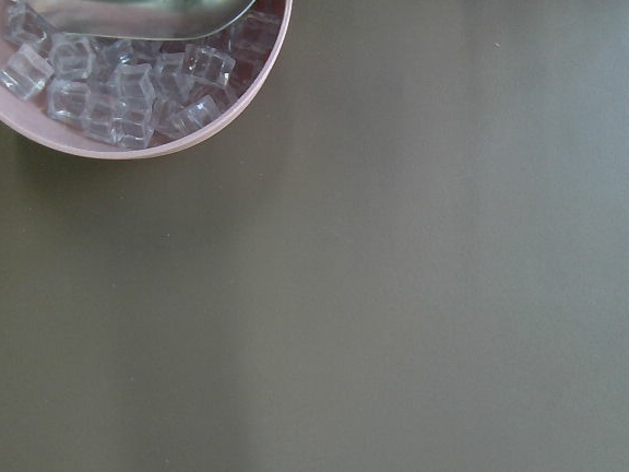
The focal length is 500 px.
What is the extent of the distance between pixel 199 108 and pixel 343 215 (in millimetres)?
128

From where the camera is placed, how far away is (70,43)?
31.5cm

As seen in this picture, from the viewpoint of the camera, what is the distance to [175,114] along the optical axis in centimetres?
32.1

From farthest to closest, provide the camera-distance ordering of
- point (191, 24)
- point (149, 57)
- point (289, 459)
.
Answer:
point (289, 459), point (149, 57), point (191, 24)

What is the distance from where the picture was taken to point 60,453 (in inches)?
14.27

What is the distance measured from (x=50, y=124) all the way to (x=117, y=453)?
235 mm

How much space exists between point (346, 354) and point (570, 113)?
247mm

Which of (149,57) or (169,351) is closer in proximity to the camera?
(149,57)

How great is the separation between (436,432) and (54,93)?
13.80 inches

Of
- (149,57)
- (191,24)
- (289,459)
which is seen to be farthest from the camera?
(289,459)

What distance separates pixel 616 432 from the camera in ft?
1.233

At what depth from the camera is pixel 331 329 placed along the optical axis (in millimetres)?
372

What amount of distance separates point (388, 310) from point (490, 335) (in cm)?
7.9

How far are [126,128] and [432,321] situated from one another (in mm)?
253

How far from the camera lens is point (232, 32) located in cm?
31.4

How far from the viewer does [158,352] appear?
1.207ft

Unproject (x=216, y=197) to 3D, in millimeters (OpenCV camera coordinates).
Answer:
(-72, -29, 373)

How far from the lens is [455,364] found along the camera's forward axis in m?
0.374

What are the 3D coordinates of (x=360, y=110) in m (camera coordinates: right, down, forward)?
(0.035, -0.093, 0.378)

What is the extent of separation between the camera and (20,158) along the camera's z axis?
36.9cm

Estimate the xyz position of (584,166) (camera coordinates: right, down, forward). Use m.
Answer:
(0.203, -0.052, 0.382)

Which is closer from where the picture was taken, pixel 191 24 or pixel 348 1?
pixel 191 24

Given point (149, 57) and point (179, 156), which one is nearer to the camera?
point (149, 57)
